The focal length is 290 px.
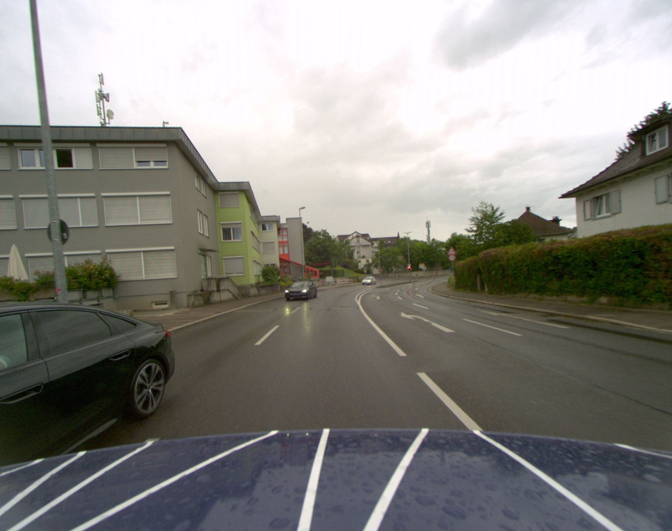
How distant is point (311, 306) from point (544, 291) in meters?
11.9

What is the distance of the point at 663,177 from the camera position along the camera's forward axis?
14.9 metres

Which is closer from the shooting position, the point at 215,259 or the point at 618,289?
the point at 618,289

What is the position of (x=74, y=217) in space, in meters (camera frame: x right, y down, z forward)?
(-14.78, -2.65, 16.15)

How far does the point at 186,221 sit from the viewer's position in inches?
718

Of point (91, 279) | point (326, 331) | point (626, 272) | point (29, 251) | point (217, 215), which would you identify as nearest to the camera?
point (326, 331)

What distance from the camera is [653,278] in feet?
30.4

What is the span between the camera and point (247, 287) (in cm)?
2670

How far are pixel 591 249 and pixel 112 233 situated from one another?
22682 mm

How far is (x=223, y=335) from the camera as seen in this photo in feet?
29.4

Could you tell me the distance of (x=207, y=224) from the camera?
23.7 m

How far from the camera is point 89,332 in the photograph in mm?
2802

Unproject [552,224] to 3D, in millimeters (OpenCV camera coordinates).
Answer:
(28076, -5279, 39593)

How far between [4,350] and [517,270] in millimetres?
17938

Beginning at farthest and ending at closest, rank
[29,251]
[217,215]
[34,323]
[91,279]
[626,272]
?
[217,215], [29,251], [91,279], [626,272], [34,323]

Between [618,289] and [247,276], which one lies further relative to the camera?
[247,276]

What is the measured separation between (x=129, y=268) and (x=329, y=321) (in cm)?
1286

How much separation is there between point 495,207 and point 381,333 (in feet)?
85.0

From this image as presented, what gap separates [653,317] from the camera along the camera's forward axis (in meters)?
8.89

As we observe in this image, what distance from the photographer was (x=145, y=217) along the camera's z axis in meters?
16.8

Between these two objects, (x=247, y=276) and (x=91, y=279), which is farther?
(x=247, y=276)

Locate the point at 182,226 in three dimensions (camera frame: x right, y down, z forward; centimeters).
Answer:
(-923, -227, 1737)

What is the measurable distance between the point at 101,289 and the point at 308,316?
10935mm
